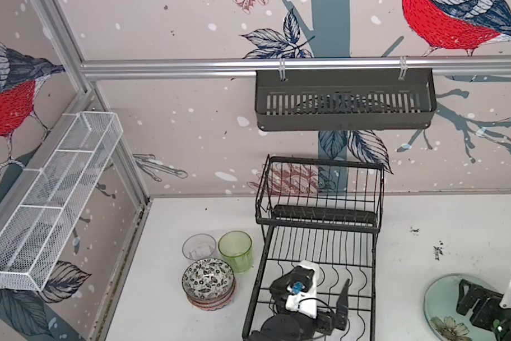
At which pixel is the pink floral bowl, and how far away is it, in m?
(212, 279), 0.990 m
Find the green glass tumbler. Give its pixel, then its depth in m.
(234, 247), 1.033 m
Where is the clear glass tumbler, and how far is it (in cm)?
(205, 247), 105.9 cm
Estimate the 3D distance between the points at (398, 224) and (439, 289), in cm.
24.9
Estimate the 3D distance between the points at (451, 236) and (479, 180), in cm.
23.4
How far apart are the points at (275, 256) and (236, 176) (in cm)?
31.6
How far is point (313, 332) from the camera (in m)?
0.673
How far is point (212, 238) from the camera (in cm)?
101.9
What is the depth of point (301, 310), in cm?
66.3
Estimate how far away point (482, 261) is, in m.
1.079
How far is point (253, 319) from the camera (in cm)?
95.3
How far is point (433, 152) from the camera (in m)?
1.172
